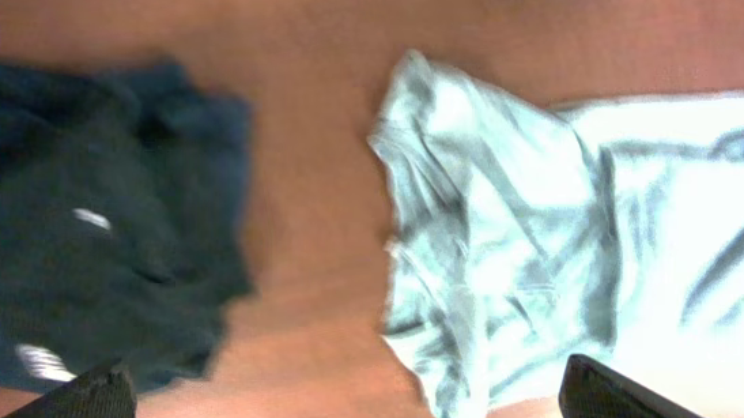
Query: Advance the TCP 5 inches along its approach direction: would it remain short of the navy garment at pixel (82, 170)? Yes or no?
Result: Yes.
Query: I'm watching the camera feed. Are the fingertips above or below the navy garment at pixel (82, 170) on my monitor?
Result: In the picture, the fingertips are below the navy garment at pixel (82, 170).
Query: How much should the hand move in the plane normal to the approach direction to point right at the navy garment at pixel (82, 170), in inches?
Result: The sideways and vertical offset from the gripper's axis to the navy garment at pixel (82, 170) is 6.8 inches left and 0.9 inches down.
